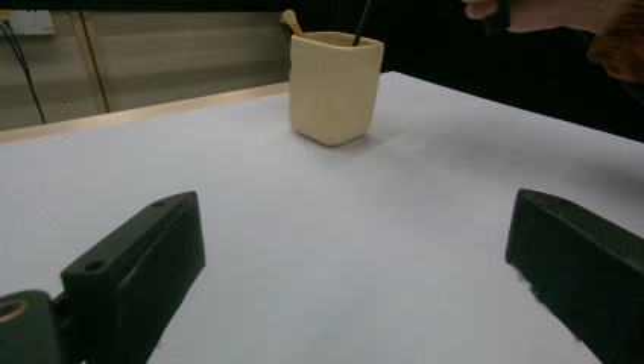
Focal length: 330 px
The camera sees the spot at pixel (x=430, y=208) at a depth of 29.2 cm.
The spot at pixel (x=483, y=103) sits 57.0 cm from the camera.
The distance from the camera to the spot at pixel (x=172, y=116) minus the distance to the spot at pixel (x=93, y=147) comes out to 8.2 cm.
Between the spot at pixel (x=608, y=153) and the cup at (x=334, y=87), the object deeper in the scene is the spot at pixel (x=608, y=153).
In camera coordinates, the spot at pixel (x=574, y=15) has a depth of 31.8 cm.
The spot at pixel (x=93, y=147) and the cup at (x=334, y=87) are 25.4 cm apart.
